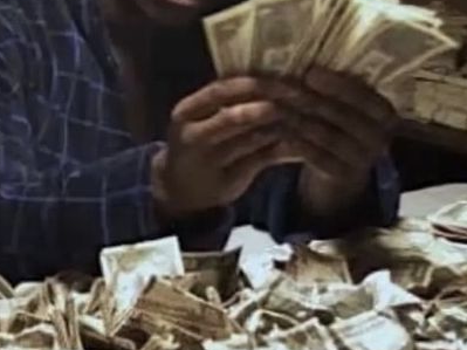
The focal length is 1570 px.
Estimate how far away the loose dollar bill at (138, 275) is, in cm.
135.4
